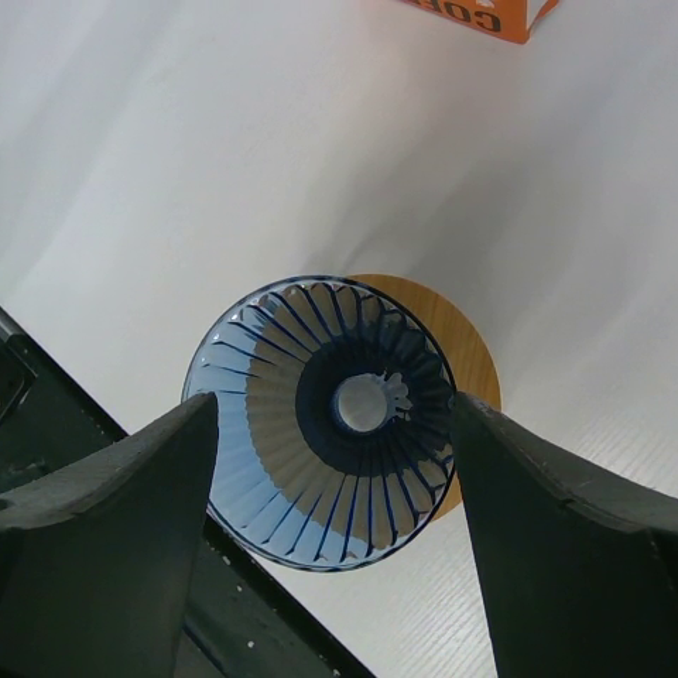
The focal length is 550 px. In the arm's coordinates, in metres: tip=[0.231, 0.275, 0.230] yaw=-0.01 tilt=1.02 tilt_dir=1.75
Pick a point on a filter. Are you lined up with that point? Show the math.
Filter: pixel (332, 384)
Where the gripper would land if lowered straight down: (397, 403)
Offset right in the image: about -0.030 m
Offset up in the image: about 0.008 m
Image right, in the arm's axes = (cos(yaw), sin(yaw)) = (cos(-0.01), sin(-0.01)) = (1.000, -0.010)
Image up, in the arm's axes = (-sin(yaw), cos(yaw)) = (0.010, 1.000)
Move = offset right * image right + offset up * image up = -0.030 * (1.000, -0.010) + 0.008 * (0.010, 1.000) = (-0.030, 0.008) m
Goal = tip + move = (0.231, 0.275) + (-0.030, 0.008) = (0.201, 0.283) m
Length of the move = sqrt((-0.030)^2 + 0.008^2) = 0.031 m
Lined up (within 0.02 m)? 0.031 >= 0.02, so no
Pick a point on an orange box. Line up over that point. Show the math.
Orange box: pixel (507, 20)
Where the gripper would land if lowered straight down: (397, 403)
Offset right in the image: about 0.054 m
Offset up in the image: about 0.221 m
Image right, in the arm's axes = (cos(yaw), sin(yaw)) = (cos(-0.01), sin(-0.01)) = (1.000, -0.010)
Image up, in the arm's axes = (-sin(yaw), cos(yaw)) = (0.010, 1.000)
Move = offset right * image right + offset up * image up = 0.054 * (1.000, -0.010) + 0.221 * (0.010, 1.000) = (0.056, 0.220) m
Goal = tip + move = (0.231, 0.275) + (0.056, 0.220) = (0.287, 0.495) m
Length of the move = sqrt(0.056^2 + 0.220^2) = 0.227 m
Already lined up (within 0.02 m)? 0.227 >= 0.02, so no
